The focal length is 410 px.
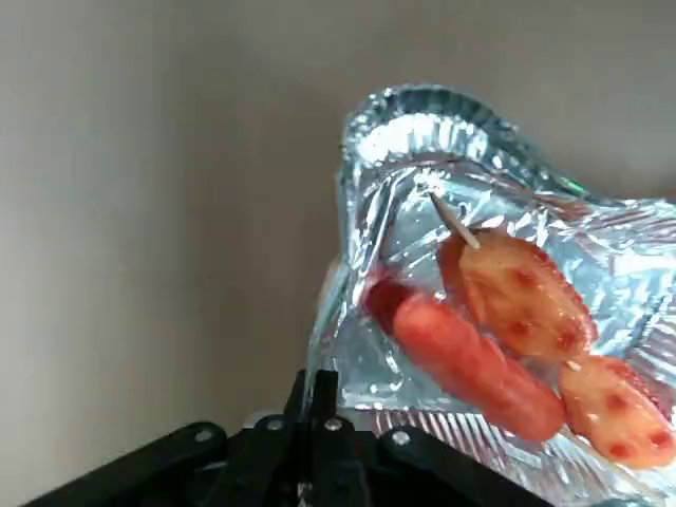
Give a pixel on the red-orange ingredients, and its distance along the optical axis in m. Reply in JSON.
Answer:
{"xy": [470, 357], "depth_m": 0.145}

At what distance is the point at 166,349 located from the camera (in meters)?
0.227

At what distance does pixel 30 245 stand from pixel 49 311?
3.8cm

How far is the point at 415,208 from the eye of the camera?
5.99 inches

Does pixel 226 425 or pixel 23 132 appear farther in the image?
pixel 226 425

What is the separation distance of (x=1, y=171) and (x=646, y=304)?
11.69 inches

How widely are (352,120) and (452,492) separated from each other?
120mm

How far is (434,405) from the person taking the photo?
15.9cm

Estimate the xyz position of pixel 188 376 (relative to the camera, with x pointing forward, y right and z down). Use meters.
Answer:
(0.234, -0.087, 0.067)

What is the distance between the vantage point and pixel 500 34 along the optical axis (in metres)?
0.164

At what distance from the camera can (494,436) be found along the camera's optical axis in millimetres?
162

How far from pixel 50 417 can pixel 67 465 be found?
0.131ft

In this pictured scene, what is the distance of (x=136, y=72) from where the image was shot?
17.2 centimetres

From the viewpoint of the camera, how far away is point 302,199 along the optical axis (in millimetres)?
192

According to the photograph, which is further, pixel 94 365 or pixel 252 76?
pixel 94 365

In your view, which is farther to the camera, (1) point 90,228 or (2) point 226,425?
(2) point 226,425

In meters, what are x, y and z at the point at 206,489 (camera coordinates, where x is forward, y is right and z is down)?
(0.082, -0.027, 0.046)

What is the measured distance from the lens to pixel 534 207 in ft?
0.535
